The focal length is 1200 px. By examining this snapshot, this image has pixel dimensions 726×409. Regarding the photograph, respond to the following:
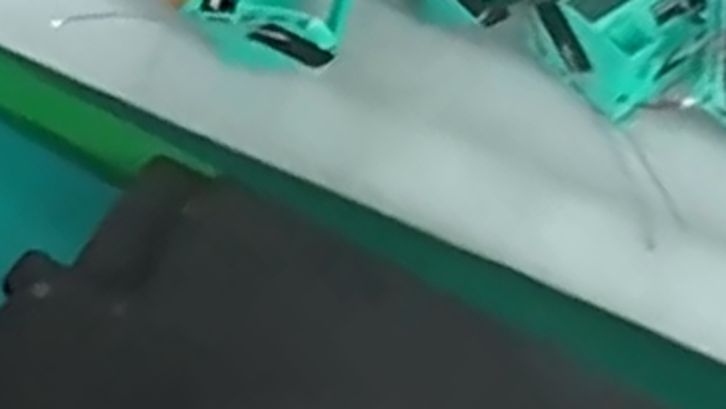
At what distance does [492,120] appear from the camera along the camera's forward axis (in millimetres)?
489

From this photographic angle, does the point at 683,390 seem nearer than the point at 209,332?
No

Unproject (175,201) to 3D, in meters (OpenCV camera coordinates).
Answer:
(-0.066, -0.001, 0.418)

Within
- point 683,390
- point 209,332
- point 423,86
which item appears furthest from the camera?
point 423,86

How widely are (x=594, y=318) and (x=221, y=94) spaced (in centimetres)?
16.8

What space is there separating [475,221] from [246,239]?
102 millimetres

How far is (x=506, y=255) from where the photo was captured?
467 millimetres

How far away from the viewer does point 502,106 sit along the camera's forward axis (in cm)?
49.1

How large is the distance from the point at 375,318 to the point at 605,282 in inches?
3.91

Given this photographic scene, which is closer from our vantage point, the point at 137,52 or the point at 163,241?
the point at 163,241

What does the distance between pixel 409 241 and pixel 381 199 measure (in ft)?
0.099

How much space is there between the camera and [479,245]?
0.470 meters

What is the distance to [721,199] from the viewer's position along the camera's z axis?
1.549ft

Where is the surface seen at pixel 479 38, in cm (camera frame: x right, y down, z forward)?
(4.9, -7.0, 50.3)

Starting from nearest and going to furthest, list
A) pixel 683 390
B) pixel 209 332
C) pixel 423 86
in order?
pixel 209 332, pixel 683 390, pixel 423 86

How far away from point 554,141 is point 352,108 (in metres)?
0.083

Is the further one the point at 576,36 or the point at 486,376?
the point at 576,36

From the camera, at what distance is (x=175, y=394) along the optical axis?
0.383 m

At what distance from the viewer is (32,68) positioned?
47.4cm

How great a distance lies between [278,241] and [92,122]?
0.363ft

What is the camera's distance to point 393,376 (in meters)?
0.404

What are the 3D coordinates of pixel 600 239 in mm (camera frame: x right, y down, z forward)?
(91, 13, 464)

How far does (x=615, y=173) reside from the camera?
0.473m
